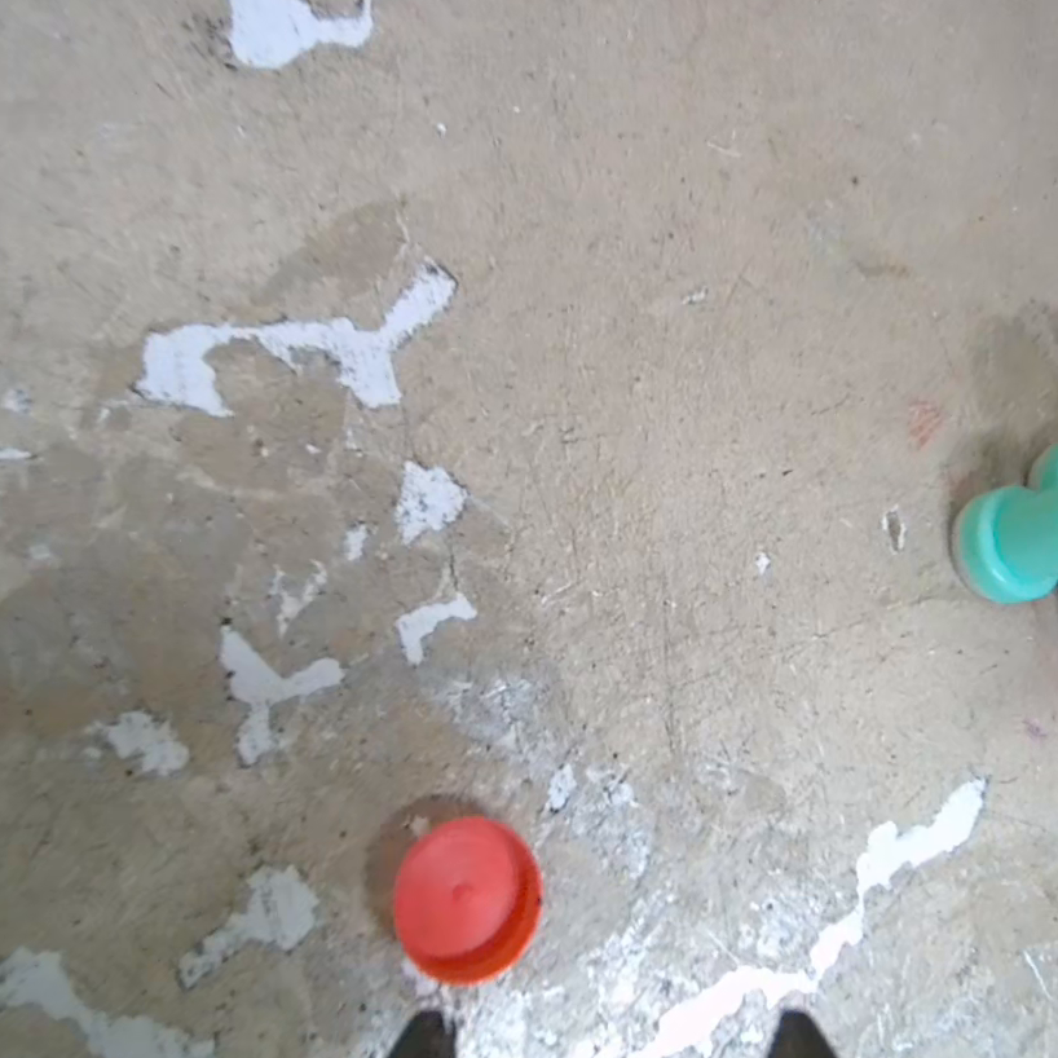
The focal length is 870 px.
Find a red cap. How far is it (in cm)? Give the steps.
Position in the image: (468, 880)
Edges: (393, 900), (542, 900)
Apparent size = 542 - 393 = 149 px
True size ≈ 2.6 cm
Distance = focal length × true size / apparent size = 870 × 2.6 / 149 = 15.2 cm
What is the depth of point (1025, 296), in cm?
24.0
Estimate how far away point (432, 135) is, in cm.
18.5
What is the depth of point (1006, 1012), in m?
0.198
